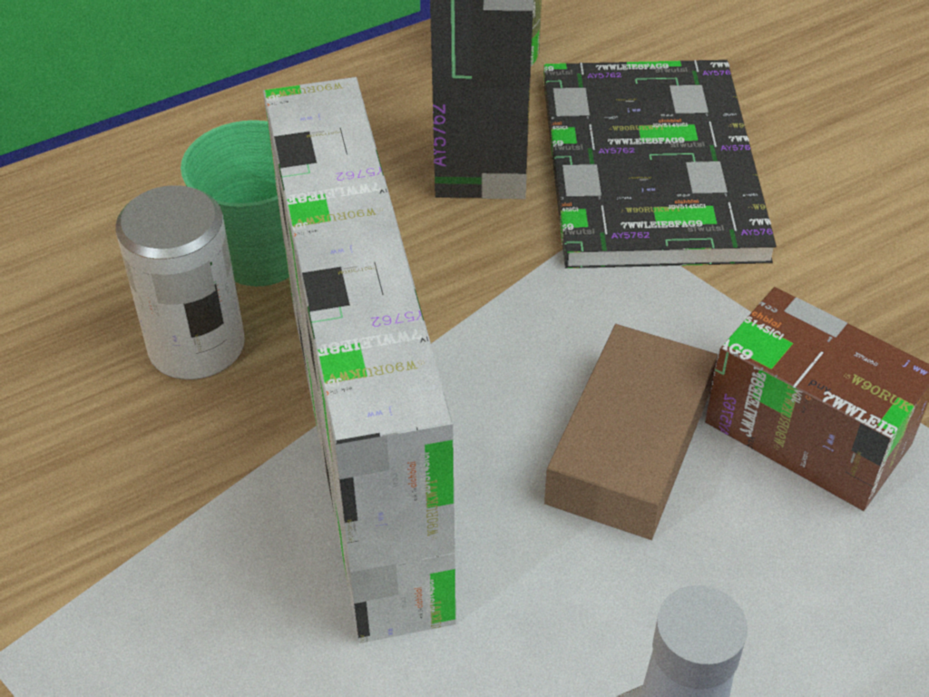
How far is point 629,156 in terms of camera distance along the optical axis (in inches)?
41.53

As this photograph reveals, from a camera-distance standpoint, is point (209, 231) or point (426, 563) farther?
point (209, 231)

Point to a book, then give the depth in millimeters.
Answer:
[653,166], 1047 millimeters

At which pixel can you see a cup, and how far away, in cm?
(242, 178), 99.6 cm

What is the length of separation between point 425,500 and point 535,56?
553mm

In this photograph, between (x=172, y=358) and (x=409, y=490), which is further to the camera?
(x=172, y=358)

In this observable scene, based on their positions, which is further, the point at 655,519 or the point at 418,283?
the point at 418,283

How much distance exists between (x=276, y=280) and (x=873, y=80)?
52.8 centimetres

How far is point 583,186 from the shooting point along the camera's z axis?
103.2 centimetres

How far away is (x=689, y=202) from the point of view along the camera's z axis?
102.0 cm

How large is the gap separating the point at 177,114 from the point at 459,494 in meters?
0.44

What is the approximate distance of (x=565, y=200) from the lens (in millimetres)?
1022

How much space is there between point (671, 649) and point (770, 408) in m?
0.42

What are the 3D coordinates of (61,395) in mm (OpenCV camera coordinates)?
(-269, 31, 921)

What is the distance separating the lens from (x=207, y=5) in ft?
7.58

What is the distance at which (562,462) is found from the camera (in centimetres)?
83.4

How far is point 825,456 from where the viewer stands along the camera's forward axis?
33.33 inches

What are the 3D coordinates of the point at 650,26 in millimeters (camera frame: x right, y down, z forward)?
(161, -278, 1196)

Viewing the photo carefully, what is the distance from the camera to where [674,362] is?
0.89m
